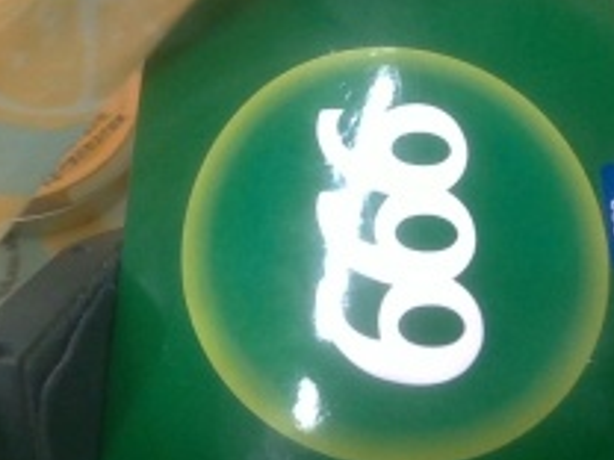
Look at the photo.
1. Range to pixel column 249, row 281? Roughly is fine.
70 mm, roughly.
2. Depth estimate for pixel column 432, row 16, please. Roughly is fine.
Roughly 76 mm.
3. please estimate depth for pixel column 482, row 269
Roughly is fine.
Pixel column 482, row 269 sits about 69 mm away.
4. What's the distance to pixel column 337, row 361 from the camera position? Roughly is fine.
The camera is 67 mm from pixel column 337, row 361.
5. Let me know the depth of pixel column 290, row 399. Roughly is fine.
Approximately 67 mm.
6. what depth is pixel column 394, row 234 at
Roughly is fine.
Approximately 69 mm.
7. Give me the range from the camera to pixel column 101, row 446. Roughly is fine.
The depth is 70 mm.
